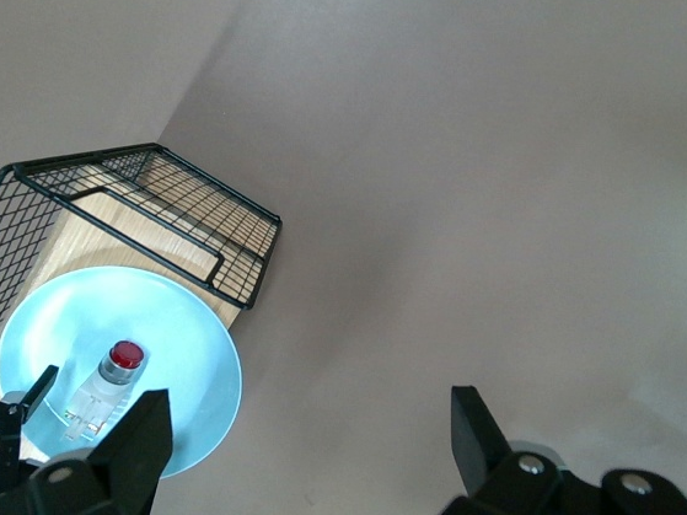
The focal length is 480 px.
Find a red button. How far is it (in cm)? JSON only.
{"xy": [127, 355], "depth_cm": 36.2}
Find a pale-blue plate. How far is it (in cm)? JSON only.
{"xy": [91, 309], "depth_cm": 36.0}
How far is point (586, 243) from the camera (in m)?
0.545
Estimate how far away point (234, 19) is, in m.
0.474
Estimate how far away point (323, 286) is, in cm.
54.3
